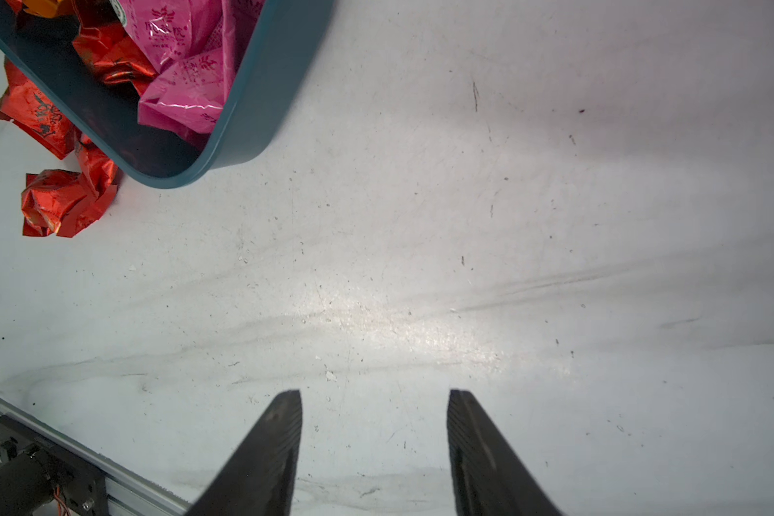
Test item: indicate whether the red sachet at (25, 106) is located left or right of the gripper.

Left

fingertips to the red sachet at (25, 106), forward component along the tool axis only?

0.189 m

